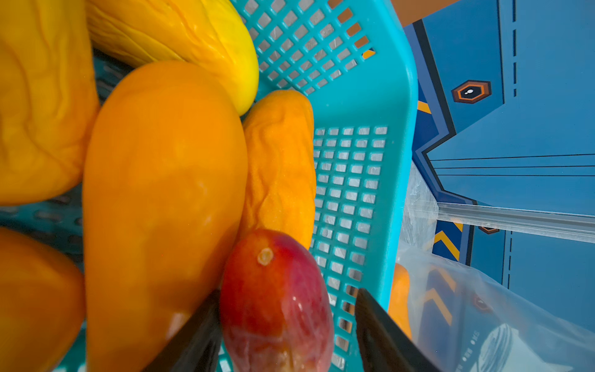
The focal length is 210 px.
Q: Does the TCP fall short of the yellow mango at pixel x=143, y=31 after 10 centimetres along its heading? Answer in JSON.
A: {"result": false}
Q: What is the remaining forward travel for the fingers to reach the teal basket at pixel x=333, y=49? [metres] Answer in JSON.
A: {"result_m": 0.113}
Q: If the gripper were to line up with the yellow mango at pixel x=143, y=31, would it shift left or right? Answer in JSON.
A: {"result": "left"}
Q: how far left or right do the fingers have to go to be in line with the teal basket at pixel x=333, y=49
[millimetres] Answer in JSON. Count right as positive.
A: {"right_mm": 31}
